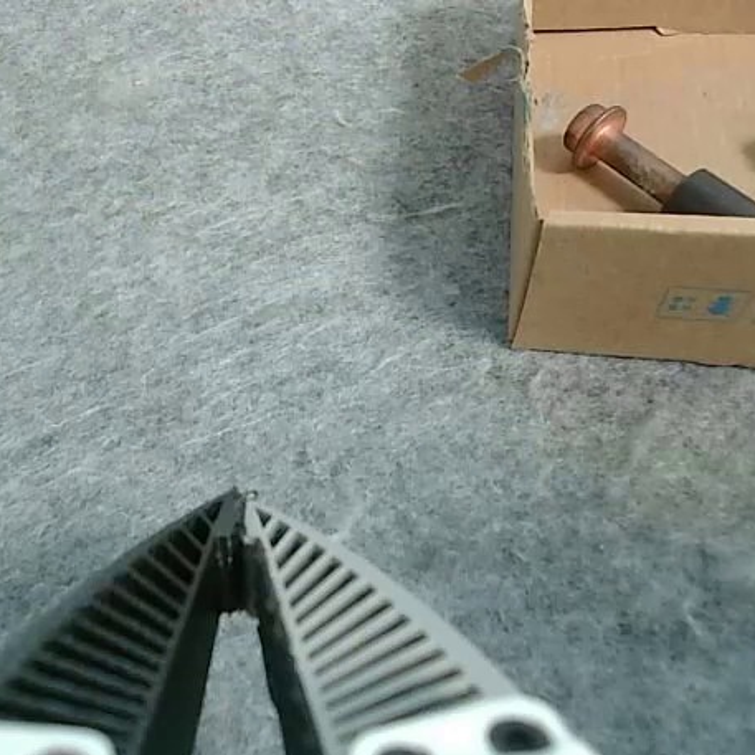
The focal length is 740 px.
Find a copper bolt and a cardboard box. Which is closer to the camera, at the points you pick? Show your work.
Copper bolt: pixel (595, 139), depth ≈ 22.8 cm
Cardboard box: pixel (709, 75), depth ≈ 25.5 cm
Depths: 22.8 < 25.5
Answer: copper bolt
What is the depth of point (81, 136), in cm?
28.7
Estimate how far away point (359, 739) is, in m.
0.075
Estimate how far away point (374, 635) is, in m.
0.093
